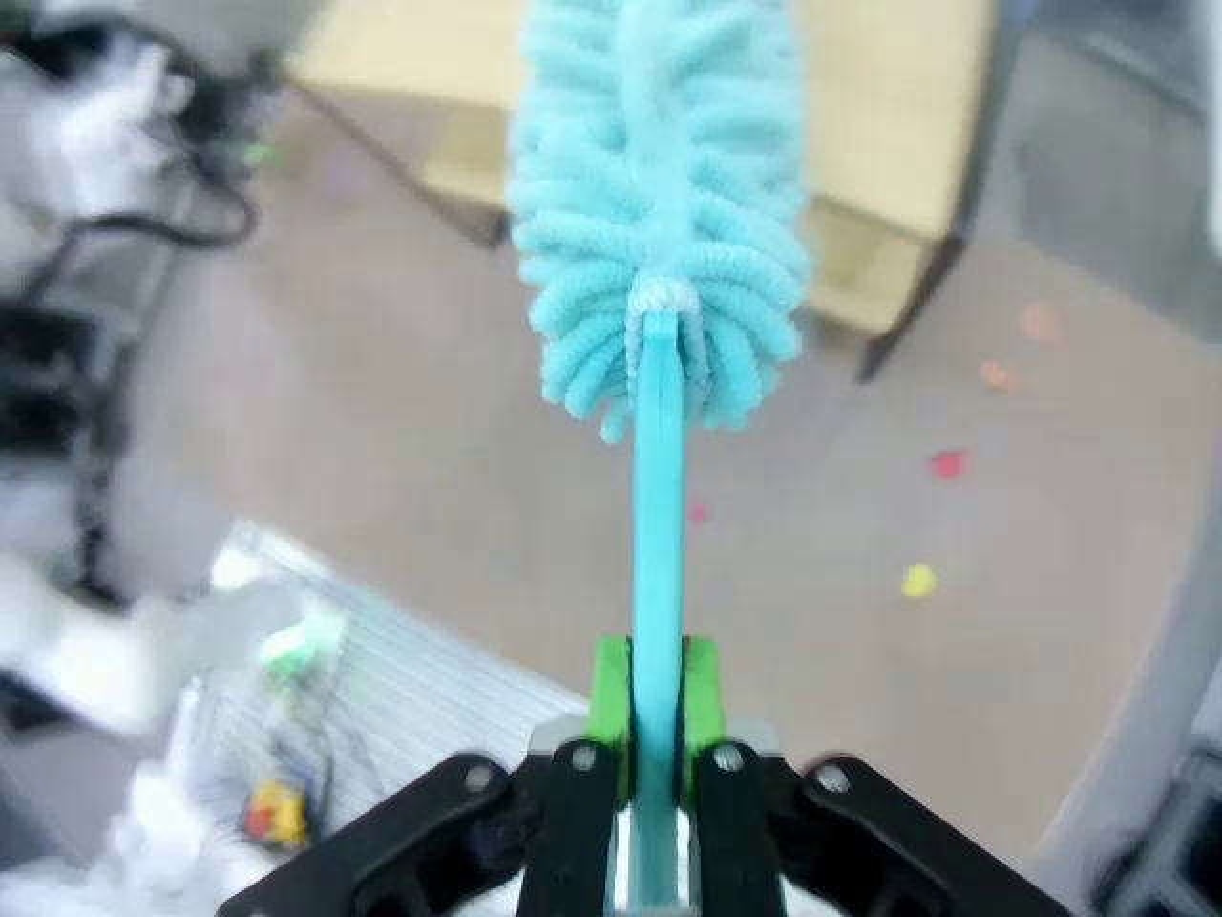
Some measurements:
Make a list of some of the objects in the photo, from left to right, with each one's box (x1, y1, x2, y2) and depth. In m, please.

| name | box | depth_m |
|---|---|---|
| white plastic bag | [0, 762, 277, 917] | 0.819 |
| yellow toy | [244, 779, 313, 852] | 0.834 |
| light wooden table | [296, 0, 1006, 374] | 0.283 |
| yellow paper dot | [901, 564, 938, 600] | 0.589 |
| red paper dot | [932, 451, 966, 480] | 0.586 |
| orange paper dot | [980, 361, 1014, 392] | 0.577 |

